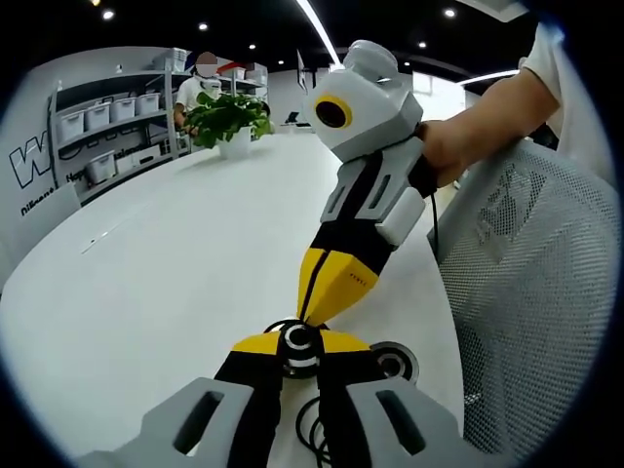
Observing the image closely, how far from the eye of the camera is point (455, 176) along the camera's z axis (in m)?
0.154

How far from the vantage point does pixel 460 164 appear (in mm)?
139

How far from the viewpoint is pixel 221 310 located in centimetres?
16.3

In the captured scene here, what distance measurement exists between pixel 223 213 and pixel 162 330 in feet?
0.756

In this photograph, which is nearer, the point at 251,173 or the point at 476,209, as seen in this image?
the point at 476,209

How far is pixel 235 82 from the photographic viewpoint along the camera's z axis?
2.570 m

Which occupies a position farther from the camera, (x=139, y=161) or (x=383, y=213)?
(x=139, y=161)

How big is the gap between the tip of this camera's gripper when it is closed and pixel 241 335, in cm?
6.4

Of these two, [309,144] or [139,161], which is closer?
[309,144]

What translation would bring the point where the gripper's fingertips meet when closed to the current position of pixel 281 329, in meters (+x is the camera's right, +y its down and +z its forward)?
(-0.022, 0.004, 0.015)

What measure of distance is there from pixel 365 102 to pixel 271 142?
1.223m

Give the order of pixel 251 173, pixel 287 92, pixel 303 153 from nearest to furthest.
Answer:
pixel 251 173 → pixel 303 153 → pixel 287 92

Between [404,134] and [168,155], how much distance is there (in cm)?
271.1

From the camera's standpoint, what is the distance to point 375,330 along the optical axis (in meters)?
0.145

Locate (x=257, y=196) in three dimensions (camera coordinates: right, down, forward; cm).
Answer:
(-9.7, -8.0, 38.4)

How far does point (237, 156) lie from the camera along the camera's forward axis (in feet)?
2.504

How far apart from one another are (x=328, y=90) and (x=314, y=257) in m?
0.113

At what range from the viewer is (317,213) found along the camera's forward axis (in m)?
0.317

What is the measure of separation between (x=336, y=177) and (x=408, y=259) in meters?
0.312

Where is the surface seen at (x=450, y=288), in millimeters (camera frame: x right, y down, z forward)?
(162, 57, 189)

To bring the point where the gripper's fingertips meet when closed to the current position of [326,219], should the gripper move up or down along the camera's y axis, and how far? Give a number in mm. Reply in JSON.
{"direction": "up", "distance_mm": 72}

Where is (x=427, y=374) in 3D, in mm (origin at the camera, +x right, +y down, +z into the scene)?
(85, 98, 105)

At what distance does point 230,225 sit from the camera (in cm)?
29.0

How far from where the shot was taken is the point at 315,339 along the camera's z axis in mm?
121

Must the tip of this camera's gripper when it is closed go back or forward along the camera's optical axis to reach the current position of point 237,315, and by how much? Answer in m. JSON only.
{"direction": "forward", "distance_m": 0.044}

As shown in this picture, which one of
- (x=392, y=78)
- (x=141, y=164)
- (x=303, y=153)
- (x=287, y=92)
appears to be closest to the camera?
(x=392, y=78)

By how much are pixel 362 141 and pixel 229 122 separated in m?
0.723
